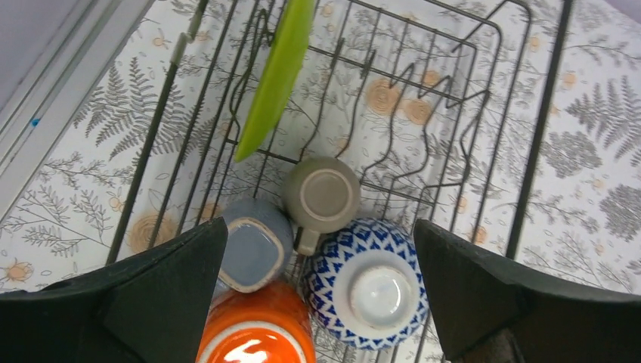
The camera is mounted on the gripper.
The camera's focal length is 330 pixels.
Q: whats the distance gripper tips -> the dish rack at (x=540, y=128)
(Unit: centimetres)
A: 33.1
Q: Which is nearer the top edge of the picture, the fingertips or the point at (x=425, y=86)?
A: the point at (x=425, y=86)
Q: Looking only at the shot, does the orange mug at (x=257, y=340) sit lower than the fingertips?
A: yes
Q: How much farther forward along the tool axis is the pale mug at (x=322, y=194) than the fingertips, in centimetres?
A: 7.1
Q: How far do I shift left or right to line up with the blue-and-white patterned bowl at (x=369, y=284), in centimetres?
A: right 3.8
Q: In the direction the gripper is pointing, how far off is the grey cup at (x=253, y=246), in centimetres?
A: 2.0
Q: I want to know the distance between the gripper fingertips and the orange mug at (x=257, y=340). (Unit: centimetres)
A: 10.2
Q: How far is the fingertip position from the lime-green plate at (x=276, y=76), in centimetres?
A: 9.4
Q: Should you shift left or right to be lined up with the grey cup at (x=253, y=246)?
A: left
